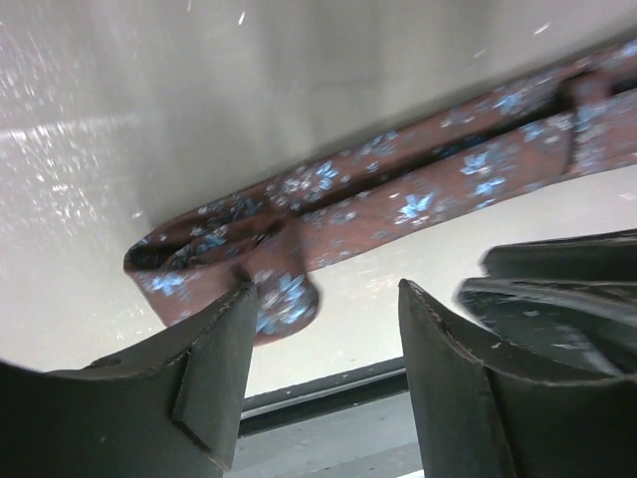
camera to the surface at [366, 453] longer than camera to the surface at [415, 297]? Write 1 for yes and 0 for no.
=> 1
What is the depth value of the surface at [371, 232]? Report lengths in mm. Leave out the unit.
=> 190
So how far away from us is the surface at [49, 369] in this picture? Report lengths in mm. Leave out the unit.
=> 204
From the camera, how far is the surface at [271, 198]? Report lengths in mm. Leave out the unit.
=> 180
